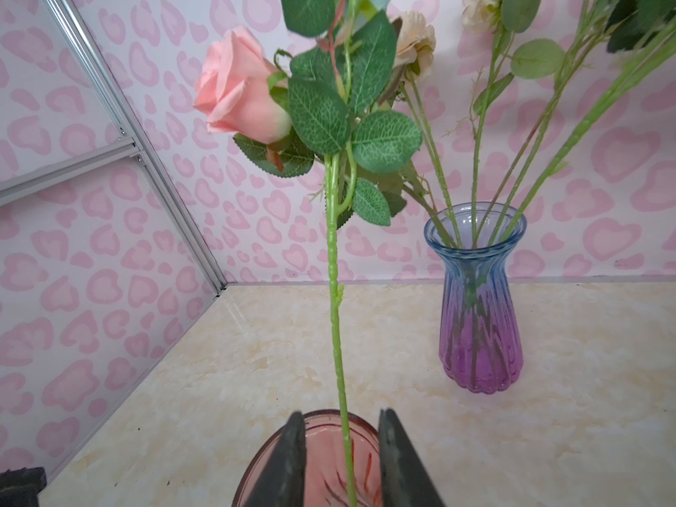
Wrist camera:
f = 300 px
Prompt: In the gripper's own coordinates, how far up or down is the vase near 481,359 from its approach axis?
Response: down by 180 mm

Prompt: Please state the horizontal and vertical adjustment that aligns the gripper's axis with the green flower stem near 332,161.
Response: left by 2 mm; up by 56 mm

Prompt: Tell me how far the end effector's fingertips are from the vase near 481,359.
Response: 329 mm

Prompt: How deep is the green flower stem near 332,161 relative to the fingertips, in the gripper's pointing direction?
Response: 124 mm

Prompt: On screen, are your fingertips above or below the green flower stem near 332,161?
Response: below

